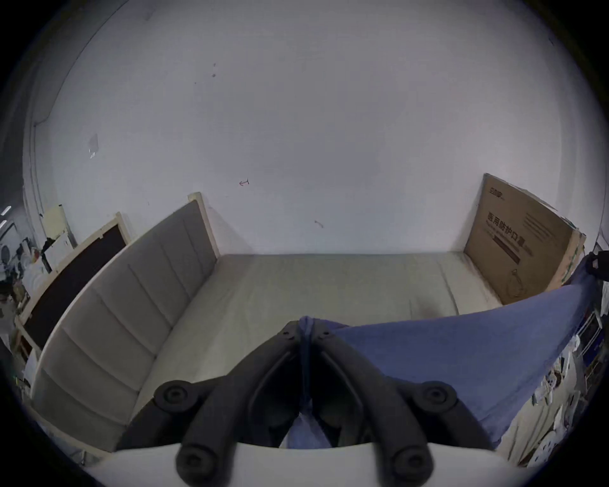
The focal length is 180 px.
1. Check whether the distance from the camera to point (422, 213) is below 50cm.
nope
2. Check whether the distance from the camera to point (210, 234) is below 40cm.
nope
3. Check whether the distance from the camera to point (445, 313) is below 24cm.
nope
4. Check whether the distance from the camera to point (376, 128) is below 50cm.
nope
5. Check whether the distance from the camera to point (204, 125) is below 40cm.
nope
6. Check whether the distance from the camera to point (409, 179) is below 100cm.
yep
